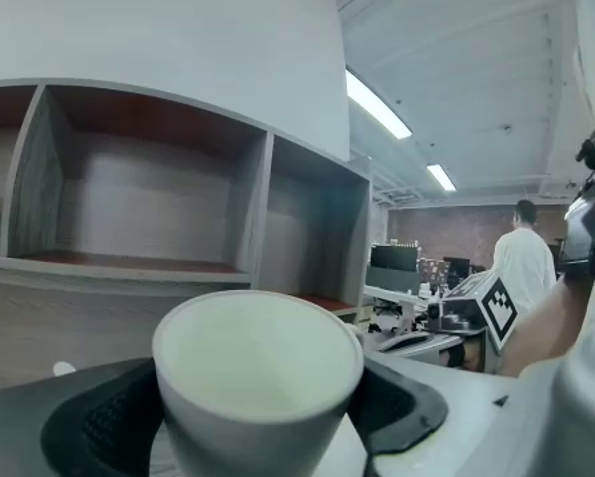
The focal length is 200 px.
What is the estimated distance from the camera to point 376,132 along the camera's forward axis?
2851mm

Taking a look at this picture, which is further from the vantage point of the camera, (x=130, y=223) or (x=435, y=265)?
(x=435, y=265)

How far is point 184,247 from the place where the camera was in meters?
0.316

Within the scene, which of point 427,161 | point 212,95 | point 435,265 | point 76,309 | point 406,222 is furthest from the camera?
point 406,222

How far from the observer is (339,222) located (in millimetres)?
488

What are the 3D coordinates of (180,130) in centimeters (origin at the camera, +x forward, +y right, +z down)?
(25.6, -17.0, -17.0)

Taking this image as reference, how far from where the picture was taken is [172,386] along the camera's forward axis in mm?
46

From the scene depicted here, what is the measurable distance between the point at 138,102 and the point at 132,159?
0.385ft

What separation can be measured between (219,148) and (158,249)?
0.206 meters

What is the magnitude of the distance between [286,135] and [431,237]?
5.780 m

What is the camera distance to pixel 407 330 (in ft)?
8.371

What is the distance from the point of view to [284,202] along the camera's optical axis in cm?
45.4

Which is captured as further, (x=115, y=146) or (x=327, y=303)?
(x=327, y=303)

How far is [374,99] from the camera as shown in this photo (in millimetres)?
1641

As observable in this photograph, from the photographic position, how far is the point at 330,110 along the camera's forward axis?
0.566 metres

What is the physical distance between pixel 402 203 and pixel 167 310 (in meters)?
6.092

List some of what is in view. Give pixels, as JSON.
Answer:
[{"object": "cup", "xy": [258, 386]}]

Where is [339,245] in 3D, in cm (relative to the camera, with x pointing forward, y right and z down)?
(48.3, 10.0, 1.5)
